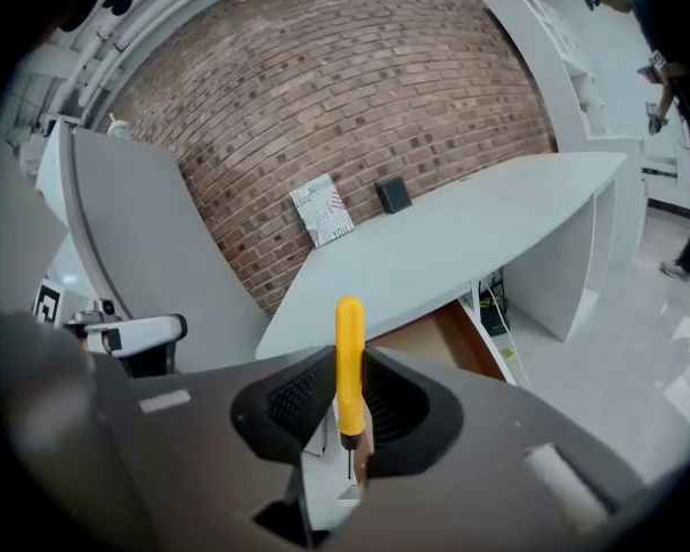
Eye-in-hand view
the handle at (349, 360) depth value - 11.0 cm
depth to the spot at (441, 122) - 54.8 cm
the spot at (392, 138) observed depth - 59.1 cm
